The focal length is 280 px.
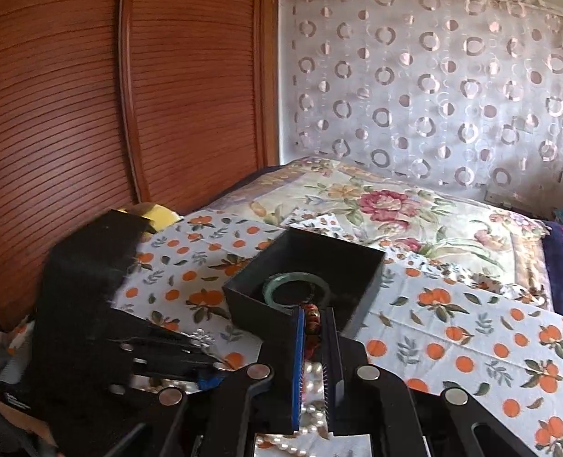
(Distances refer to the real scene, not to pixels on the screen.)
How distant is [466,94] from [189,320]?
2.03 m

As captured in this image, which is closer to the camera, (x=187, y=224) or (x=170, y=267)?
(x=170, y=267)

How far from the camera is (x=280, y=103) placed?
7.497 feet

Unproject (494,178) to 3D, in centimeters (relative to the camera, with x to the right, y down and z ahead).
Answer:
(148.5, -38.3, 156.1)

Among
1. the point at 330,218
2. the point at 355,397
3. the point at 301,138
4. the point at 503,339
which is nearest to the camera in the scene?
the point at 355,397

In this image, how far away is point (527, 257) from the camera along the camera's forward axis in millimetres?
738

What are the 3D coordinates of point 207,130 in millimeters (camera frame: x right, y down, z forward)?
(-319, -414, 1118)

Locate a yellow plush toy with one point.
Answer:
(153, 213)

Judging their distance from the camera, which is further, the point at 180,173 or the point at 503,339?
the point at 180,173

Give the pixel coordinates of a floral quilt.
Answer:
(388, 208)

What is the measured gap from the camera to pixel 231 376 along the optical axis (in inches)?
2.92

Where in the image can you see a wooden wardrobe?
(84, 98)

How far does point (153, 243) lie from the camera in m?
0.45

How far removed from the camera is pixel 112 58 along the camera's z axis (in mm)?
683

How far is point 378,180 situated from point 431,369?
1257 millimetres

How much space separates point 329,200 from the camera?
1.18 meters

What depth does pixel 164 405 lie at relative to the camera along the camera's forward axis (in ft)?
0.20

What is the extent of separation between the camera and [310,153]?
7.721 feet

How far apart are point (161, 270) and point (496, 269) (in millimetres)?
918

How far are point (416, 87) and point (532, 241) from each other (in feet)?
4.37
